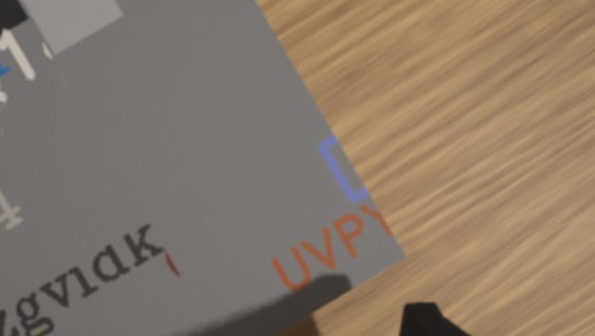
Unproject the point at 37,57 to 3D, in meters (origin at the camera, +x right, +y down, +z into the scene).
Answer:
(-0.052, -0.022, 0.110)

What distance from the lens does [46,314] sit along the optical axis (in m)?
0.112

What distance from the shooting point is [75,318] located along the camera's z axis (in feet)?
0.370

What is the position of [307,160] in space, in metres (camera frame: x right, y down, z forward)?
(0.002, -0.002, 0.121)

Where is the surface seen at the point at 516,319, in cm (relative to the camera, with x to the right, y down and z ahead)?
(4.8, 3.4, 14.4)

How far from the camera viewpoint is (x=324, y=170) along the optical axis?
0.399 feet

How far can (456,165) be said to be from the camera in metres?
0.140

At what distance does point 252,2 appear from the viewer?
11.8 centimetres

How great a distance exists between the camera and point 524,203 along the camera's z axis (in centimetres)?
14.3

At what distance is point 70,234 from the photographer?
0.112 meters

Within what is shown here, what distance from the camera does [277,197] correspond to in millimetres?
120

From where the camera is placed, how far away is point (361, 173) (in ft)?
0.446
